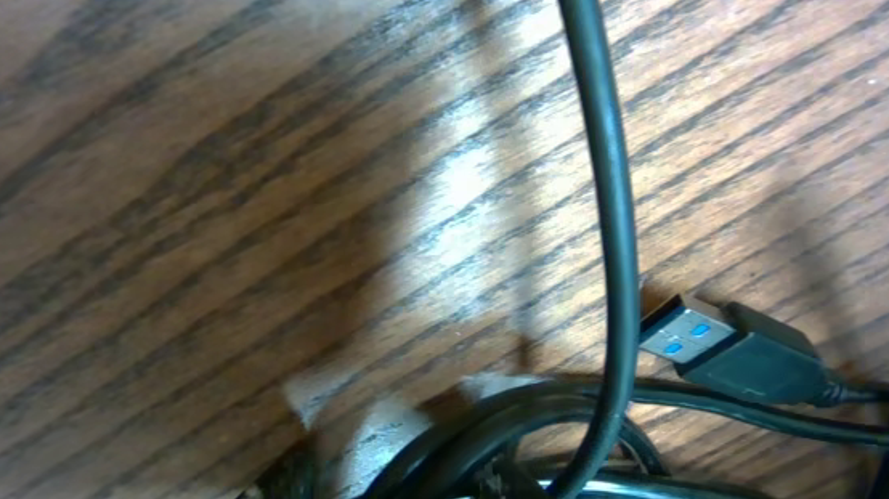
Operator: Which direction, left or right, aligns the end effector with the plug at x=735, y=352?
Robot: right
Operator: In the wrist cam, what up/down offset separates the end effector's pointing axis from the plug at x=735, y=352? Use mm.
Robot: 19 millimeters up
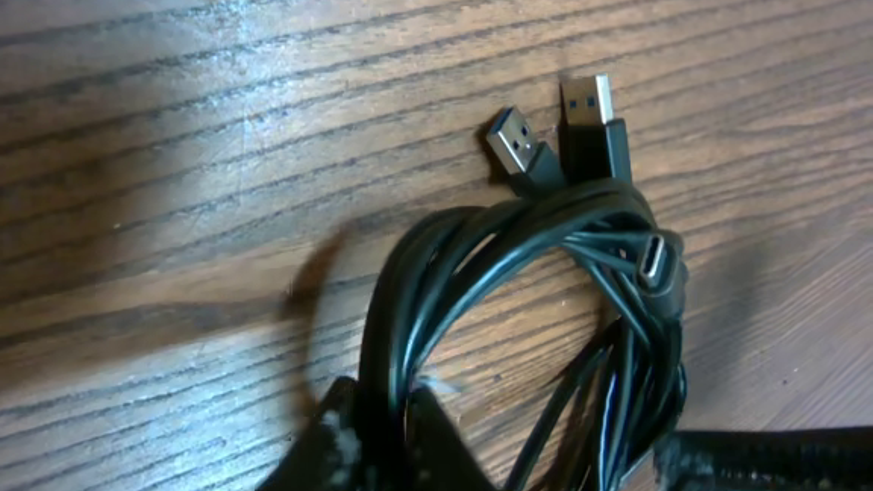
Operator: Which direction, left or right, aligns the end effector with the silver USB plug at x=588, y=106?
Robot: right
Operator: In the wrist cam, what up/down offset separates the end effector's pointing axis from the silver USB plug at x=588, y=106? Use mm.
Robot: 44 millimeters up
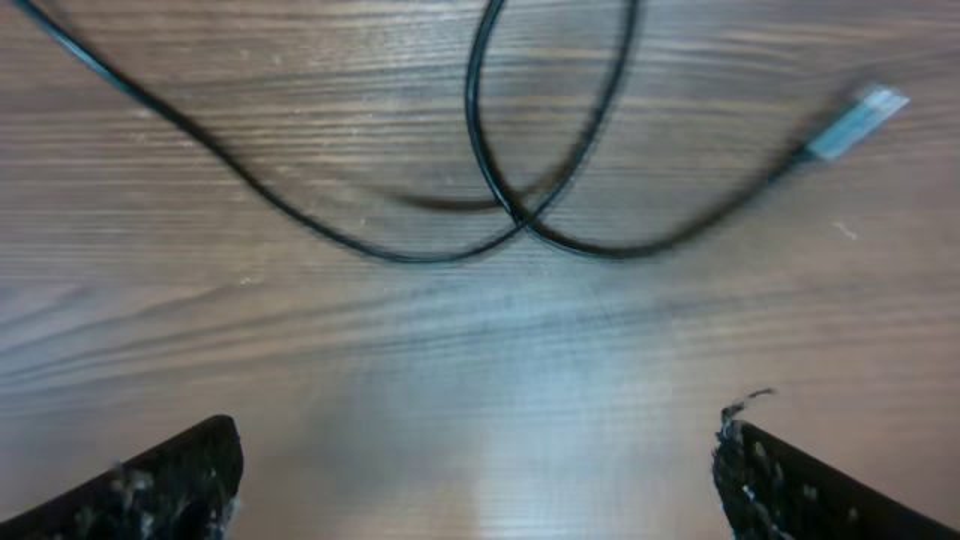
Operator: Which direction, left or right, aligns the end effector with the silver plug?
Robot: right
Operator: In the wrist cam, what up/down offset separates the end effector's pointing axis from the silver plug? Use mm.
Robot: 51 millimeters up
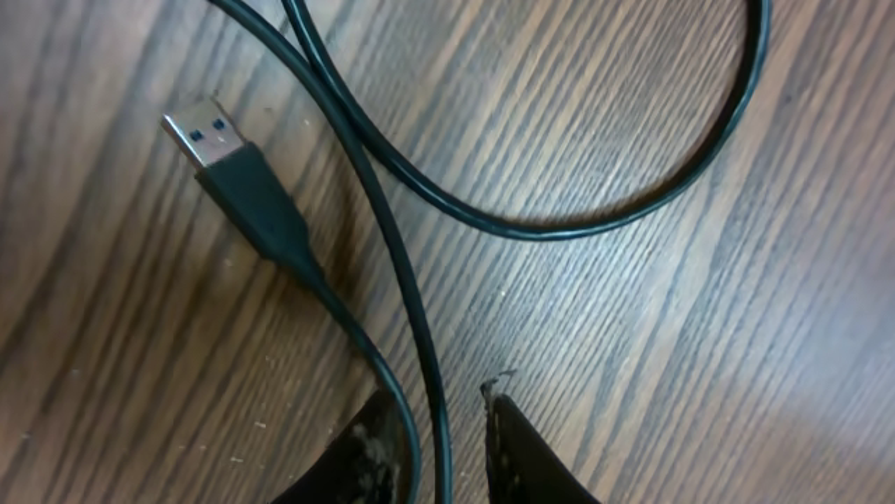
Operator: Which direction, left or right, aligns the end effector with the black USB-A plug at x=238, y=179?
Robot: left
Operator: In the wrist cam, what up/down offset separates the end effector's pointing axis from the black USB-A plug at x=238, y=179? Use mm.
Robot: 41 millimeters up
